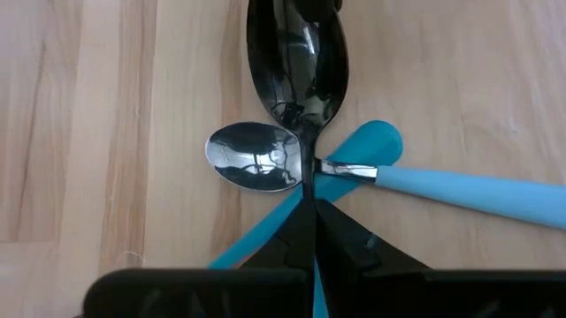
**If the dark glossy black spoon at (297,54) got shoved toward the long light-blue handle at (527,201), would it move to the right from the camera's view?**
yes

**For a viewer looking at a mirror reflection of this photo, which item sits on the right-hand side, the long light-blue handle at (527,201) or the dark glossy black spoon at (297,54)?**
the dark glossy black spoon

